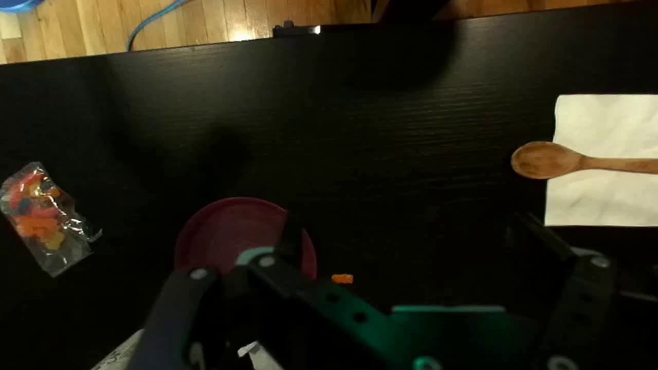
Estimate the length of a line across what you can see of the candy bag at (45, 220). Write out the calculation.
Real size ≈ 14.1 cm
Opposite edges: (7, 178), (81, 260)
Size in the image = √((81 − 7)² + (260 − 178)²) = 110 px
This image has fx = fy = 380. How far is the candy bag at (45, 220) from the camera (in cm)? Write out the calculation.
Distance = focal length × real size ÷ size in the image = 380 × 14.1 ÷ 110 = 48.7 cm
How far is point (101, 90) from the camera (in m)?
0.475
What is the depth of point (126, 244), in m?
0.515
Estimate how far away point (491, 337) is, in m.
0.088
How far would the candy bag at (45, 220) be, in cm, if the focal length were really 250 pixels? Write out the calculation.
Distance = focal length × real size ÷ size in the image = 250 × 14.1 ÷ 110 = 32.0 cm
